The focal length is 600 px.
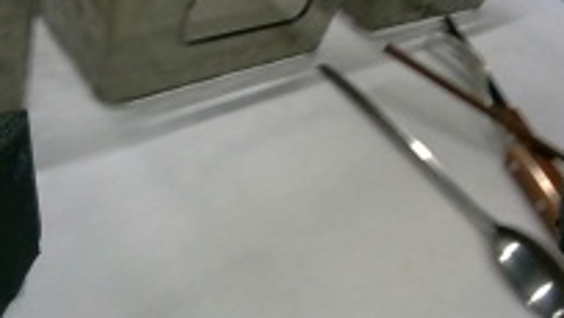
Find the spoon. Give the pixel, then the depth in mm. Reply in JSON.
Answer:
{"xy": [532, 264], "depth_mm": 299}

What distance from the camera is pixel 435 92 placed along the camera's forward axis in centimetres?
38.1

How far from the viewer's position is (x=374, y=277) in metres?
0.267

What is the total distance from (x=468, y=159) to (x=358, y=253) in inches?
4.36

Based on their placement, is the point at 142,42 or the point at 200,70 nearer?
the point at 142,42

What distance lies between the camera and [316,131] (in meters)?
0.319

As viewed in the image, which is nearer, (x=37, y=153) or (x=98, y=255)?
(x=98, y=255)

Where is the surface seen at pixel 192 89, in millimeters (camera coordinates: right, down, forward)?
(-47, -36, 309)

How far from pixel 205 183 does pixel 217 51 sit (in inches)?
2.81

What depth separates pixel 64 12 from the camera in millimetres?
278

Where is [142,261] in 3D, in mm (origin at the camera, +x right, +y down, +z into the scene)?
(-54, 39, 234)

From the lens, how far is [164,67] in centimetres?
28.3

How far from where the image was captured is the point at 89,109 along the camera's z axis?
0.277m

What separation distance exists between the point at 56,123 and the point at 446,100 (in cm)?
23.4

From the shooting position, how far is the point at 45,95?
0.274 m

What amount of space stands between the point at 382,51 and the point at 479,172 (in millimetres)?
105

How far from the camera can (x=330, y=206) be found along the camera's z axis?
28.6cm

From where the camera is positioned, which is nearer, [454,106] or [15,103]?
[15,103]
